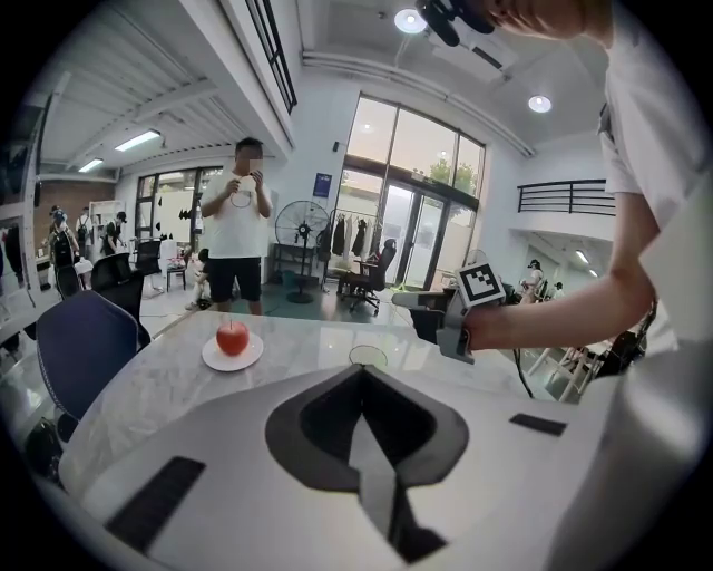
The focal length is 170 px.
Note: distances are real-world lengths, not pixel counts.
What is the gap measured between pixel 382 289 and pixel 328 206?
6.152 feet

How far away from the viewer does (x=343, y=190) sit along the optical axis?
3215 mm

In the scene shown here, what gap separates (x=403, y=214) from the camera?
3567mm

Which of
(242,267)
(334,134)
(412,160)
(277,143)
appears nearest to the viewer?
(242,267)

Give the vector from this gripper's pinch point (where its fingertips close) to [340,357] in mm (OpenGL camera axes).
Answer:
(-60, -150, -330)

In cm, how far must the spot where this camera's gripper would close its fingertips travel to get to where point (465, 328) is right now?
21.3

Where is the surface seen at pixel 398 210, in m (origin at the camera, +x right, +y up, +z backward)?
(0.865, 1.625, -3.522)

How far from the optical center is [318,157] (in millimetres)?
2721

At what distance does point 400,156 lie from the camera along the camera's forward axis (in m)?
3.15

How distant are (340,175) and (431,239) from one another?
98.38 inches

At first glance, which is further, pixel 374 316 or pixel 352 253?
pixel 352 253

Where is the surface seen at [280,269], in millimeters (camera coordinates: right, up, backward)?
(-1558, 278, -3145)

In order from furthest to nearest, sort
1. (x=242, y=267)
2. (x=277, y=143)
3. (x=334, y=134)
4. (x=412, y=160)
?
(x=412, y=160) → (x=334, y=134) → (x=277, y=143) → (x=242, y=267)

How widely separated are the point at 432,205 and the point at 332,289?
2.99m

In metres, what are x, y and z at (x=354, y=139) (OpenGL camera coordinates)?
(-0.093, 3.017, -2.919)

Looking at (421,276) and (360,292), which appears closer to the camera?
(360,292)

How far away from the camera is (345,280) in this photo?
9.122ft

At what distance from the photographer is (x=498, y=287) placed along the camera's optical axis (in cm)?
21.3

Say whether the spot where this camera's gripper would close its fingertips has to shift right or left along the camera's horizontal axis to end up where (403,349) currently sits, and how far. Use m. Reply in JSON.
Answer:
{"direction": "right", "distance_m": 0.138}

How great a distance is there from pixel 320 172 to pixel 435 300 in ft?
11.24

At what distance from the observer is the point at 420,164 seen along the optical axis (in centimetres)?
325.5

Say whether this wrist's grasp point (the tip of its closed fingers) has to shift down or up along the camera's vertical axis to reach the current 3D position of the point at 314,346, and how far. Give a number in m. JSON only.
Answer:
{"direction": "down", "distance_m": 0.128}

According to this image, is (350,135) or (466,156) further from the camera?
(466,156)

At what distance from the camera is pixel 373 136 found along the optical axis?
2950 mm

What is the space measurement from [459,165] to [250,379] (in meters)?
5.18

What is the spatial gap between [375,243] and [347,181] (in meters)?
1.44

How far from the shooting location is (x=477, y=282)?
0.23 metres
